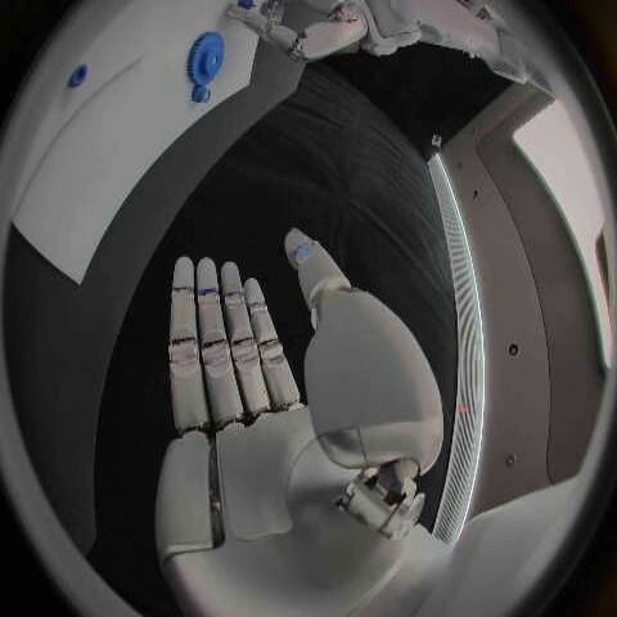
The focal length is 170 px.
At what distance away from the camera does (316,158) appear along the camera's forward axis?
90.1 cm

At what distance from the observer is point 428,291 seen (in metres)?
1.08

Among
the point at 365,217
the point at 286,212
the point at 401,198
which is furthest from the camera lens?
the point at 401,198

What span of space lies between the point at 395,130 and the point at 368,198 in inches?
72.91

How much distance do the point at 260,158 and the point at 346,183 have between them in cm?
53.2

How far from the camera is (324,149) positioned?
0.95 meters

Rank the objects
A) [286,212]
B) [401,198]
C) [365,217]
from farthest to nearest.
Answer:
[401,198] > [365,217] > [286,212]

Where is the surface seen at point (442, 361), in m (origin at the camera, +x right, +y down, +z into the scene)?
(1.034, 0.325, 1.002)

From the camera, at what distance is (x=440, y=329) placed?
1.06 metres

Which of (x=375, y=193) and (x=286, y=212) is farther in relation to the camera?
(x=375, y=193)

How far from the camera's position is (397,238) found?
3.425 feet

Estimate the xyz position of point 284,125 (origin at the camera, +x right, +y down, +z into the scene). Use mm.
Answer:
(-122, -954, 880)

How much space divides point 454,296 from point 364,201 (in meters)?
1.22

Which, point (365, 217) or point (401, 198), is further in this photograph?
point (401, 198)

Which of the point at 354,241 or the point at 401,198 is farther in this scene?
the point at 401,198

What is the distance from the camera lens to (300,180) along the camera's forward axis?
81.2 cm

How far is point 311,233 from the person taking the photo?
0.77 m

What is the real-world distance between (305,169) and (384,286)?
689 mm

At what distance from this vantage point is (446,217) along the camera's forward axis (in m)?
1.60

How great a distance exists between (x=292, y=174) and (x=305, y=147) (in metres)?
0.26

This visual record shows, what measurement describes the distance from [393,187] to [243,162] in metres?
1.20

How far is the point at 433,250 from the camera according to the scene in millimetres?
1282

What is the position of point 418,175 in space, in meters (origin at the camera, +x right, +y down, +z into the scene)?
(1.428, -1.312, 1.613)
